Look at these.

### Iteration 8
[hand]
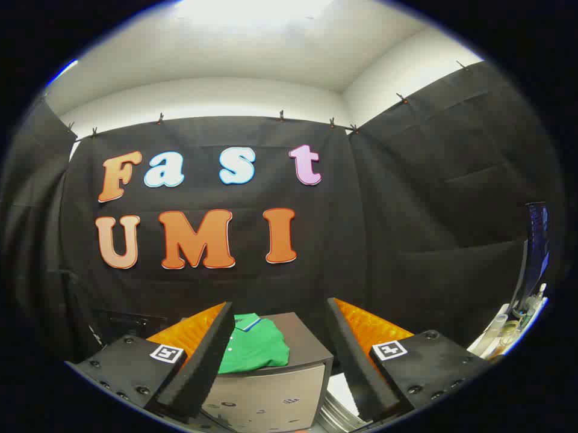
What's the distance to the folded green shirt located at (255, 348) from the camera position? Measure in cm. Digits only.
35.6
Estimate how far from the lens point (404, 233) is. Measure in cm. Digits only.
103.7
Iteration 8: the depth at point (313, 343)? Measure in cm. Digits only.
39.1
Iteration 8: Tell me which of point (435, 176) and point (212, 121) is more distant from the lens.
point (212, 121)

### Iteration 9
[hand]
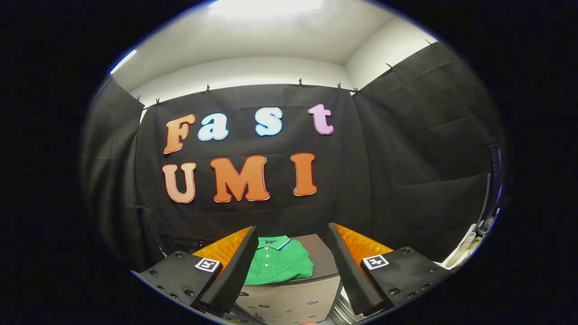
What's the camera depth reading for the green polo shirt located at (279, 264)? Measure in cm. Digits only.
36.3
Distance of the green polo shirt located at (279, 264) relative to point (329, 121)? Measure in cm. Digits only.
119.7

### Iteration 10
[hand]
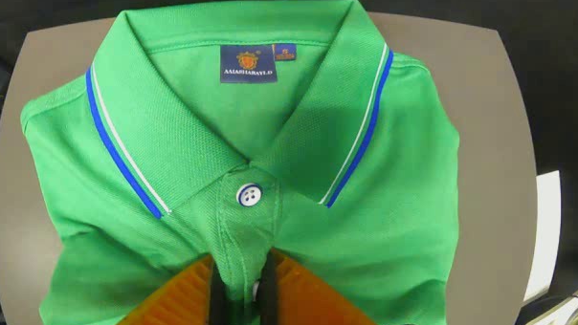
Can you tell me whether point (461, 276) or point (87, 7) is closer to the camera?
point (461, 276)
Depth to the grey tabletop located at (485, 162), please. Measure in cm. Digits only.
21.7
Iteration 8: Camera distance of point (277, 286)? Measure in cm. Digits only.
99.2
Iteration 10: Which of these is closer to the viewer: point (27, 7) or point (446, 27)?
point (446, 27)
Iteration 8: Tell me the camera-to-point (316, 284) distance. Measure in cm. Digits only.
106.7
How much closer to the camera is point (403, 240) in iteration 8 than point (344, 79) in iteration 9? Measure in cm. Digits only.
76.1
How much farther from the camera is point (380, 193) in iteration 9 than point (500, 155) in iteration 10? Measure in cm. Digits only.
83.9
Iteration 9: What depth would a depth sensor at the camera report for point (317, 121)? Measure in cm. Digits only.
115.6
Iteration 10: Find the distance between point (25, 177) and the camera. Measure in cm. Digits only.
17.1
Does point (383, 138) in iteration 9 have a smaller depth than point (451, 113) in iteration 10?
no
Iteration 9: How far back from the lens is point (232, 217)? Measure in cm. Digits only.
88.2
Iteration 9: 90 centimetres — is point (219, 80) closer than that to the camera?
no
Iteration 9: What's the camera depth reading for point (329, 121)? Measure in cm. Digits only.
118.4
